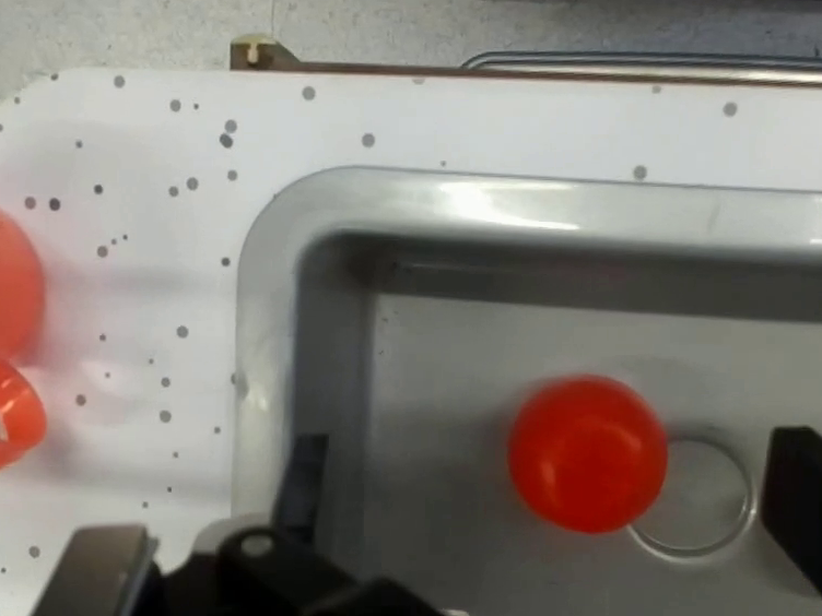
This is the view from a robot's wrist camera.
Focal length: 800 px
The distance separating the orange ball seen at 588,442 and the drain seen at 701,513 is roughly 5.8 cm.
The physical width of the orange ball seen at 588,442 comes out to 4.2 cm.
